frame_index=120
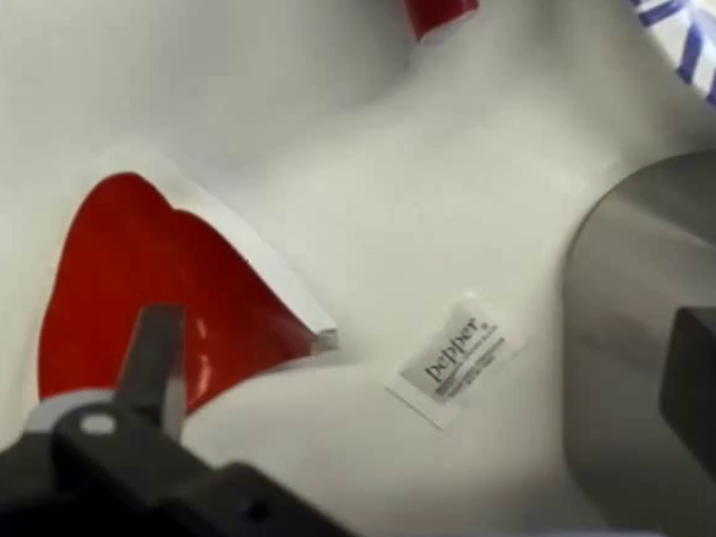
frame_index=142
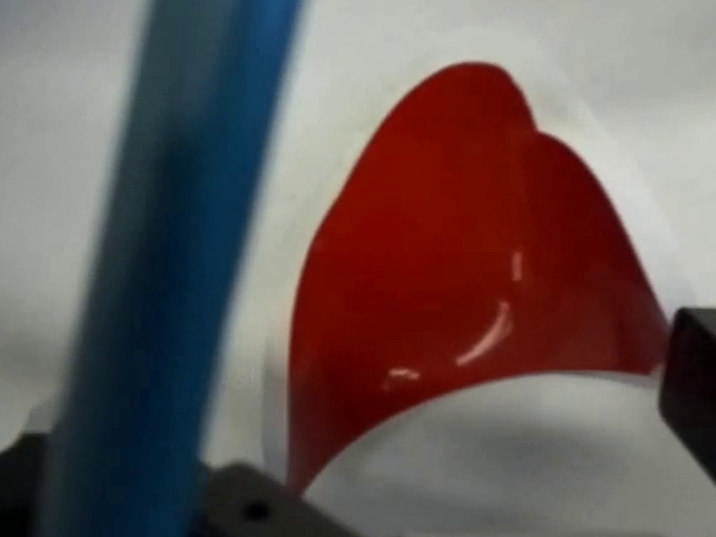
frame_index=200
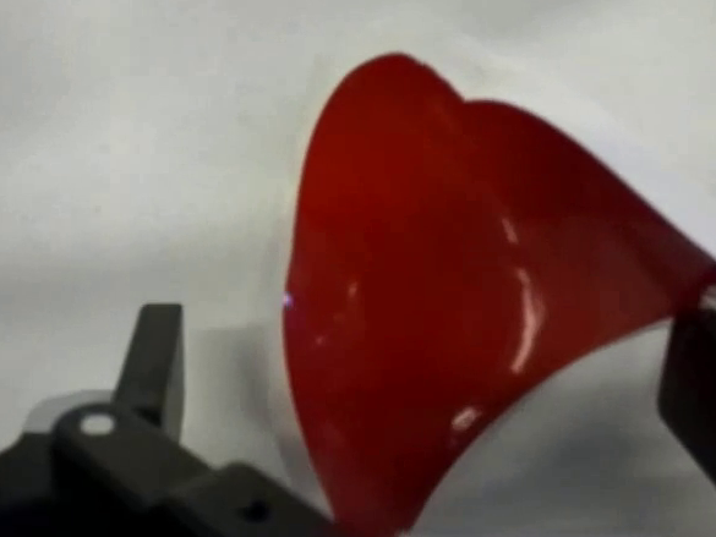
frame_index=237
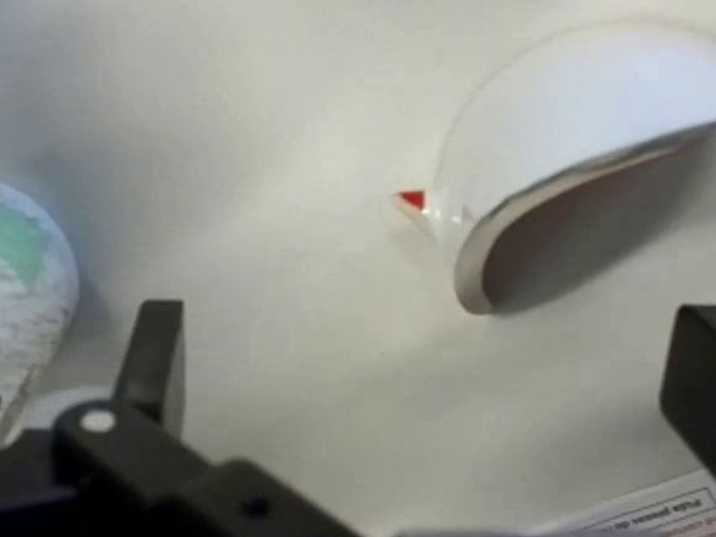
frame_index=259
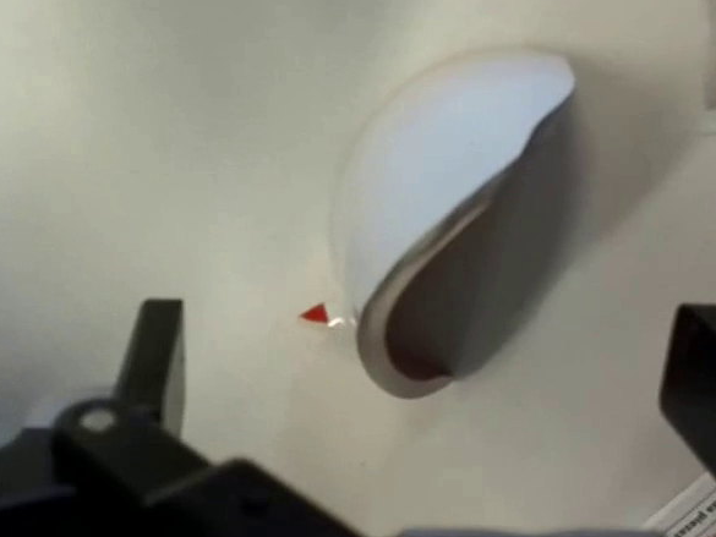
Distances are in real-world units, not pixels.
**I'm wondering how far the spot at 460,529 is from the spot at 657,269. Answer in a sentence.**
The spot at 657,269 and the spot at 460,529 sit about 0.094m from each other.

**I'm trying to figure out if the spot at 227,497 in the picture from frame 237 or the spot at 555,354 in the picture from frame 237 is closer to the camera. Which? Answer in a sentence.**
Looking at the spot at 227,497 in the picture from frame 237 and the spot at 555,354 in the picture from frame 237, what sits nearer the lens is the spot at 227,497 in the picture from frame 237.

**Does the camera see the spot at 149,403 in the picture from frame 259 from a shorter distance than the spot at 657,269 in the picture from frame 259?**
Yes

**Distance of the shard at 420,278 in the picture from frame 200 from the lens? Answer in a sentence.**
From where the picture was taken, the shard at 420,278 in the picture from frame 200 is about 0.167m away.

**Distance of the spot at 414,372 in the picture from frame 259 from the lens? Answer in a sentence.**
Relative to the camera, the spot at 414,372 in the picture from frame 259 sits at a depth of 0.239m.

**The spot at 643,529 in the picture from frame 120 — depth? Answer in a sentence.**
The estimated depth of the spot at 643,529 in the picture from frame 120 from the camera is 0.264m.

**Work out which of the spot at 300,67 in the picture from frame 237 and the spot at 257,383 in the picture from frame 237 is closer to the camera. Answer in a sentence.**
Checking the spot at 300,67 in the picture from frame 237 against the spot at 257,383 in the picture from frame 237, the one with less depth is the spot at 300,67 in the picture from frame 237.

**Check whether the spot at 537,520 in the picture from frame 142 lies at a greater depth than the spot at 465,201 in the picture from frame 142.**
Yes

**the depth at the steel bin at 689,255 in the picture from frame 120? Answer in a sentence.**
The distance from the camera to the steel bin at 689,255 in the picture from frame 120 is 0.237m.

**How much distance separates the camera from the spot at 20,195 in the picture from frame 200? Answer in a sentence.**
From where the picture was taken, the spot at 20,195 in the picture from frame 200 is about 0.170m away.

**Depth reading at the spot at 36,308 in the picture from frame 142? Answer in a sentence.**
The spot at 36,308 in the picture from frame 142 has a depth from the camera of 0.211m.

